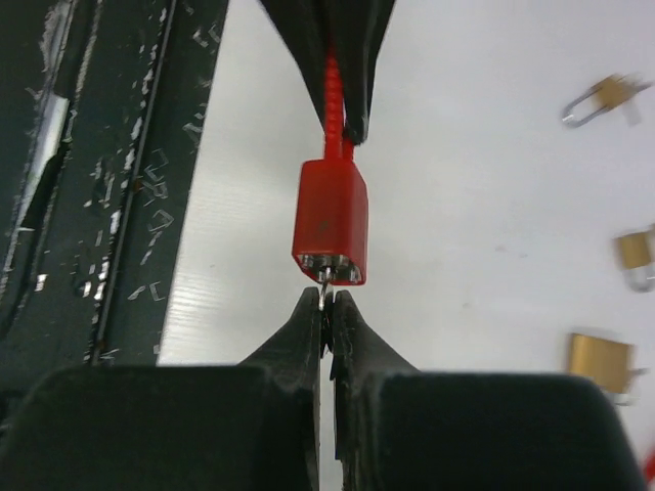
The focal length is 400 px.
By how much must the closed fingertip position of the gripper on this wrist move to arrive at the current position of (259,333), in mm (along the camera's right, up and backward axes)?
(-52, -44, -148)

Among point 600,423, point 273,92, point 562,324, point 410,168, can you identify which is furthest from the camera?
point 562,324

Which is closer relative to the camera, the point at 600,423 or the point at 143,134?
the point at 600,423

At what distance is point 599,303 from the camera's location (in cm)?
37.7

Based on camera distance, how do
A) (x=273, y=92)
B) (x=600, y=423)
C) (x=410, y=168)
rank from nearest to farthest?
(x=600, y=423) < (x=273, y=92) < (x=410, y=168)

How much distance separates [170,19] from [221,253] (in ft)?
0.629

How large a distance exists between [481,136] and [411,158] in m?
0.075

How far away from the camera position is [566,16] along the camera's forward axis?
40.3 cm

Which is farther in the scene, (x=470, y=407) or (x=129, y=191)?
(x=129, y=191)

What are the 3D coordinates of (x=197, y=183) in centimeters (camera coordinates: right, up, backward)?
(-10.0, 4.9, -29.7)

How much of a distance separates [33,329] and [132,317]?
0.059 metres

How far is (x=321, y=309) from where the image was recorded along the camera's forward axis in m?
0.120

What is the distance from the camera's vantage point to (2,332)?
0.254 metres

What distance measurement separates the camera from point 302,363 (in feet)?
0.265

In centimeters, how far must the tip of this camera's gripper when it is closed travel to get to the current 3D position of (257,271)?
16.2

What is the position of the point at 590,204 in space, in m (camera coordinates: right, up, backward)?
(0.252, 0.045, -0.386)

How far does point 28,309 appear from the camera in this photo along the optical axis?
26.0cm

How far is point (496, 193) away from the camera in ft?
1.184

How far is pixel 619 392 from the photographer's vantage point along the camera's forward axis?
0.352 metres

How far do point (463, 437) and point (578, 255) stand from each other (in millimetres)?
413

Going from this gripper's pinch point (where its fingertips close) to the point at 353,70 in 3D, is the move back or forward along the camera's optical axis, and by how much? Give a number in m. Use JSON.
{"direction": "back", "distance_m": 0.029}

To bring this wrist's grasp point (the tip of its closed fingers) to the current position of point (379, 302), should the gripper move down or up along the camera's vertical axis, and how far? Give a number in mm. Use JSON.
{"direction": "down", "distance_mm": 23}

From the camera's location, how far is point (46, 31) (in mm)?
277

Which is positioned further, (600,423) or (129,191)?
(129,191)

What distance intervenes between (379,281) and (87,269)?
21.3 cm

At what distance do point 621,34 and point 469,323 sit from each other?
14.01 inches

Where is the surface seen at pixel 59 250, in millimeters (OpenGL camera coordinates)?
(-184, 0, -269)
